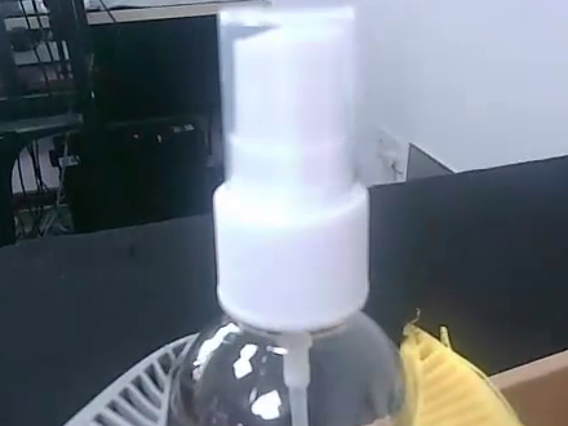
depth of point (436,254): 13.9 in
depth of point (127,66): 54.7 in
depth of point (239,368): 3.8 in
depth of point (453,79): 47.9 in
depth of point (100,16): 50.8 in
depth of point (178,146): 56.6 in
